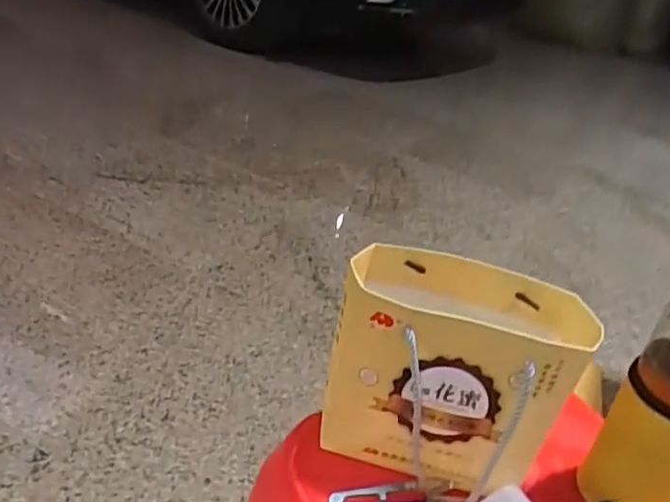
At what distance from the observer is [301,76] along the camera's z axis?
107.11 inches

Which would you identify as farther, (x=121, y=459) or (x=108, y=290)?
(x=108, y=290)

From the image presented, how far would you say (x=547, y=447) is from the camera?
0.551m

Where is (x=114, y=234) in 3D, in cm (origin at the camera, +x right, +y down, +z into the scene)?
(-53.3, -3.9, 152.6)

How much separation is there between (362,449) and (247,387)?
0.759 meters

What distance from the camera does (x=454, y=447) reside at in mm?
452

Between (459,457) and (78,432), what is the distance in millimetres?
788

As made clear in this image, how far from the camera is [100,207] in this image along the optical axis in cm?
164.7

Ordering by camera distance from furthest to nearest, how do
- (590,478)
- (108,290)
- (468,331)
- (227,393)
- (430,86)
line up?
(430,86), (108,290), (227,393), (590,478), (468,331)

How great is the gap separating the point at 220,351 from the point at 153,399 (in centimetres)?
17.7

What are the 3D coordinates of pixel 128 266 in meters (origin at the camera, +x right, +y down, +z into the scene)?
(-0.473, 0.036, 1.445)

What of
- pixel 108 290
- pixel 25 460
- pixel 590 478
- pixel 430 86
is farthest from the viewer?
pixel 430 86

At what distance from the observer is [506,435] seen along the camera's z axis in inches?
17.27

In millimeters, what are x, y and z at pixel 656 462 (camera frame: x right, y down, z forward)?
(221, 147, 448)

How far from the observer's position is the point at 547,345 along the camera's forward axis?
1.328ft

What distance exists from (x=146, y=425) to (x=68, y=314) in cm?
31.7

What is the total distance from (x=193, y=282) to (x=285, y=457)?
3.186 ft

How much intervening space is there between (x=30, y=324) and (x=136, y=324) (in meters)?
0.198

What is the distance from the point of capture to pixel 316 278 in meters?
1.533

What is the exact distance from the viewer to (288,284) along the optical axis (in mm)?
1479

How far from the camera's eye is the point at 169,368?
3.922ft

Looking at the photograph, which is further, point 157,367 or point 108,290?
point 108,290

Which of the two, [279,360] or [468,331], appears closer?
[468,331]
